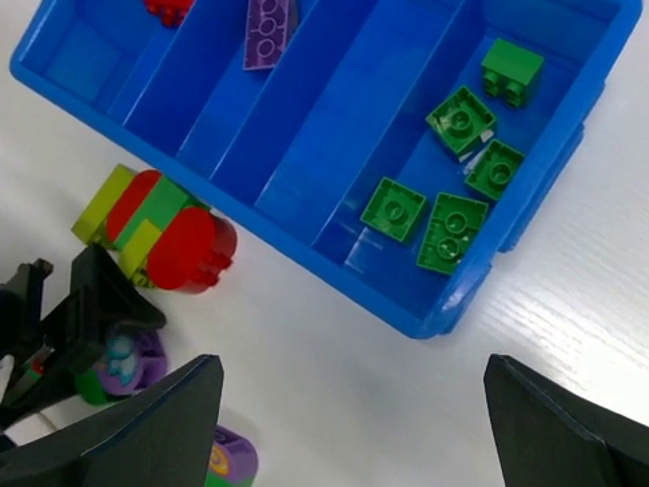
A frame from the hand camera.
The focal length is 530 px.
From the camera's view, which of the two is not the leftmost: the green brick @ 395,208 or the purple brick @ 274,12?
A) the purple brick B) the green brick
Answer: B
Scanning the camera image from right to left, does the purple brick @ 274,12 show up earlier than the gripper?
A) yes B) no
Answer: B
